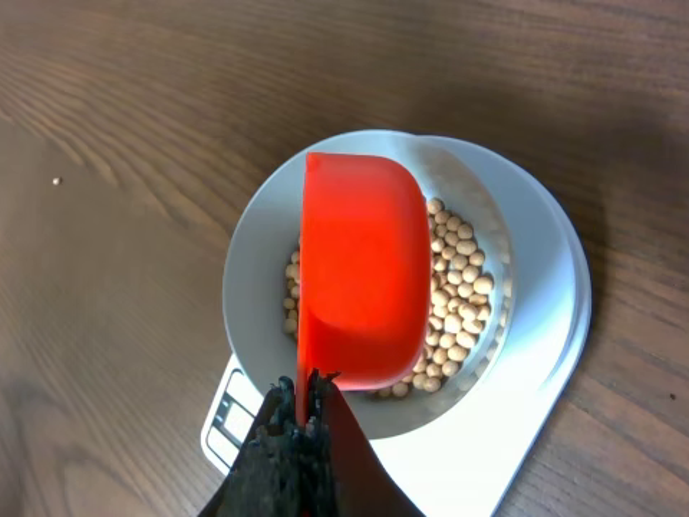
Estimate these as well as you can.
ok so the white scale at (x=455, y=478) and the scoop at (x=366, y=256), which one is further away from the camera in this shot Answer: white scale
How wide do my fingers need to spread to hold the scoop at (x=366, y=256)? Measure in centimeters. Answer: 3.3
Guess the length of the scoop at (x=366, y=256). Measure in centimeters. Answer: 6.2
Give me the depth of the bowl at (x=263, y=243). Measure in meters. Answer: 0.220
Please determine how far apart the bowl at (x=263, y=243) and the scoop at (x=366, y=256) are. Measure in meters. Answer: 0.111
